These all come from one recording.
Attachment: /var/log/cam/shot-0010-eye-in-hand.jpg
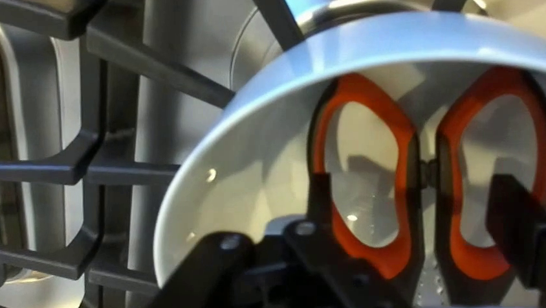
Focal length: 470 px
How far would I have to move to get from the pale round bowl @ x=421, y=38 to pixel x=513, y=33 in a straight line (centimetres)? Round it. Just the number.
3
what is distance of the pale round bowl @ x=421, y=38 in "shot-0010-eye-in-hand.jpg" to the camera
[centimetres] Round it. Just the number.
12
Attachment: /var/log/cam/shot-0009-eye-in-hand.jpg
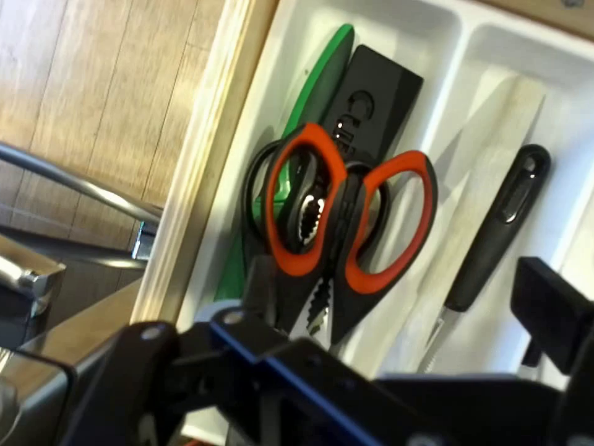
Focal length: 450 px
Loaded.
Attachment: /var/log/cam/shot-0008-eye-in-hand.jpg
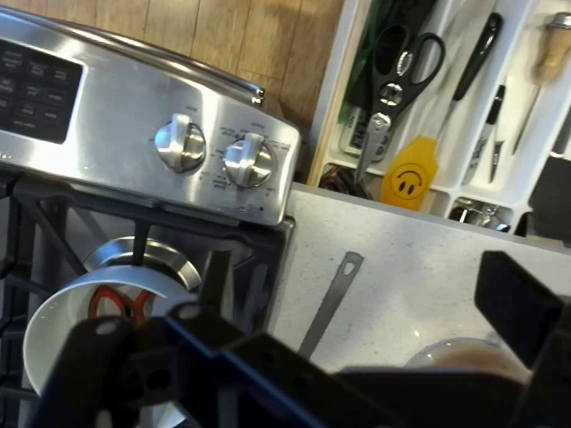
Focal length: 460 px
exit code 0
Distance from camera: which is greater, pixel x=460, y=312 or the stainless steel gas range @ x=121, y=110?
pixel x=460, y=312
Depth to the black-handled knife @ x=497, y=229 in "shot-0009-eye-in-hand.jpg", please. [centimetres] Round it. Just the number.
26
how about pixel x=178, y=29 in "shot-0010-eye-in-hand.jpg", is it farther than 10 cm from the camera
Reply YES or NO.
YES
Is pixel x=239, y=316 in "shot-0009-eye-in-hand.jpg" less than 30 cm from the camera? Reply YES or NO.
YES
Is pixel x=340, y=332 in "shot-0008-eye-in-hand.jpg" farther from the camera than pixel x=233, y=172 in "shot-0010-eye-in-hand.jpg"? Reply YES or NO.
YES
